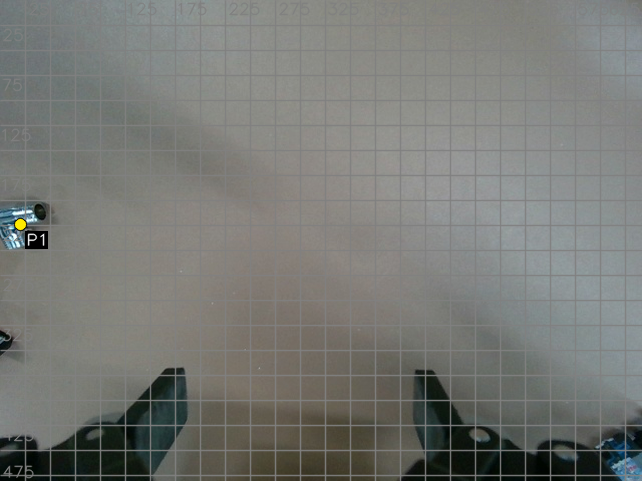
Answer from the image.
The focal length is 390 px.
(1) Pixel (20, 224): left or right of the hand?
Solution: Left.
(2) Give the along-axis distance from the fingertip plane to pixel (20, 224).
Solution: 16.9 centimeters.
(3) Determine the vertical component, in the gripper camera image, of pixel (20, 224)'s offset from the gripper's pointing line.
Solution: Up by 6.5 centimeters.
